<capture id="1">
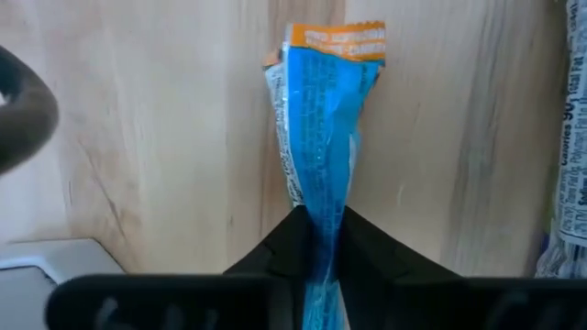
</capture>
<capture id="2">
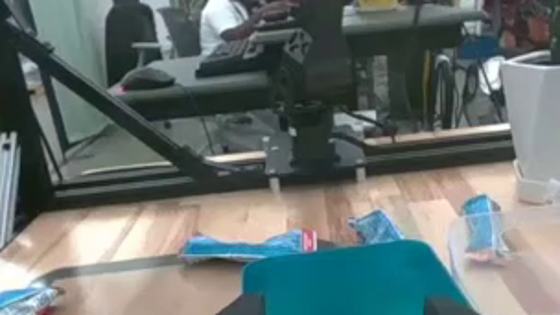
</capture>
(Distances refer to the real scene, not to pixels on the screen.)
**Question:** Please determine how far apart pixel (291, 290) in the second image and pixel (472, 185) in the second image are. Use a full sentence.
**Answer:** Pixel (291, 290) in the second image and pixel (472, 185) in the second image are 350 millimeters apart.

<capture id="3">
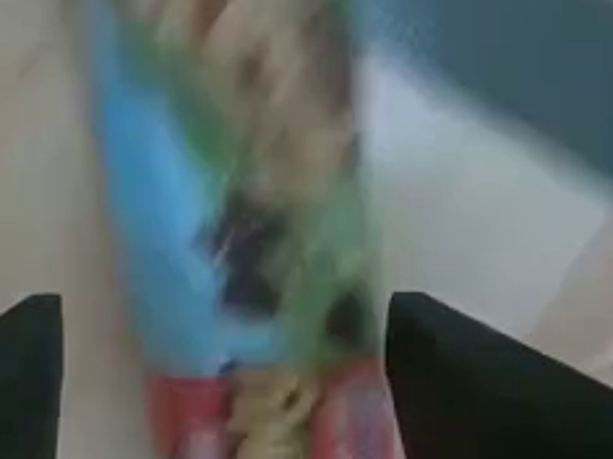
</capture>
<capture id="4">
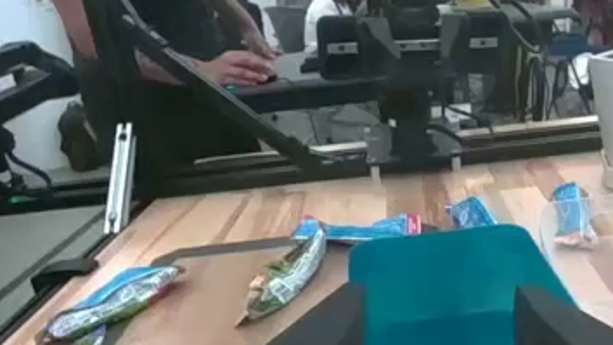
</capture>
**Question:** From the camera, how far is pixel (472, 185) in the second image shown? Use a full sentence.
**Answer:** The estimated depth of pixel (472, 185) in the second image shown from the camera is 680 millimeters.

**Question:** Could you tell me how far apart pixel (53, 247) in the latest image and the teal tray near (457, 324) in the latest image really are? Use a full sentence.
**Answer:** The distance from pixel (53, 247) in the latest image to the teal tray near (457, 324) in the latest image is 552 millimeters.

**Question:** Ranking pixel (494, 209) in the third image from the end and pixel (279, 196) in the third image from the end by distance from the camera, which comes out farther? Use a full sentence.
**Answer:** Of pixel (494, 209) in the third image from the end and pixel (279, 196) in the third image from the end, the camera is farther from pixel (279, 196) in the third image from the end.

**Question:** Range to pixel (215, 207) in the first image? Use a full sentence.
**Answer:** Pixel (215, 207) in the first image appears at a camera distance of 126 millimeters.

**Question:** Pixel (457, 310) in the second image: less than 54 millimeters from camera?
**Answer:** No.

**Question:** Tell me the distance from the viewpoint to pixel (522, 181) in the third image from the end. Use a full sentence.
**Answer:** Pixel (522, 181) in the third image from the end sits 617 millimeters from the camera.

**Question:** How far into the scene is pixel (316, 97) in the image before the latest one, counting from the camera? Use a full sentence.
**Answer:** The camera sees pixel (316, 97) in the image before the latest one at a depth of 111 millimeters.

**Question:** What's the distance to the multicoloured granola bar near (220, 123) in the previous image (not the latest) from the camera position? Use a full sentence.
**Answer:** In camera coordinates, the multicoloured granola bar near (220, 123) in the previous image (not the latest) has a depth of 108 millimeters.

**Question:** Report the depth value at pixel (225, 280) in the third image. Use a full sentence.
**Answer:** The camera is separated from pixel (225, 280) in the third image by 112 millimeters.

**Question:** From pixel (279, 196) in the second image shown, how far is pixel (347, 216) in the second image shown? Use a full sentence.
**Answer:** Taking depth into account, pixel (279, 196) in the second image shown and pixel (347, 216) in the second image shown are 114 millimeters apart.

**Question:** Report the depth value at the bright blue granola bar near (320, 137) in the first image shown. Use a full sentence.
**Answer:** The bright blue granola bar near (320, 137) in the first image shown has a depth from the camera of 88 millimeters.

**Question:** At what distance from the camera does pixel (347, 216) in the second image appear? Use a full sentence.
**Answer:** The picture puts pixel (347, 216) in the second image at a depth of 637 millimeters.

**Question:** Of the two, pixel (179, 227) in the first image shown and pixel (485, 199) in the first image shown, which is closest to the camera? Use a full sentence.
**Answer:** From the camera's viewpoint, the closer of pixel (179, 227) in the first image shown and pixel (485, 199) in the first image shown is pixel (485, 199) in the first image shown.

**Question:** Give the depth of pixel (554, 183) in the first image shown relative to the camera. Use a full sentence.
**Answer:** Along the camera's viewing axis, pixel (554, 183) in the first image shown is 97 millimeters out.

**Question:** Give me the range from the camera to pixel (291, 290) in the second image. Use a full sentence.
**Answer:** The distance between the camera and pixel (291, 290) in the second image comes out to 408 millimeters.

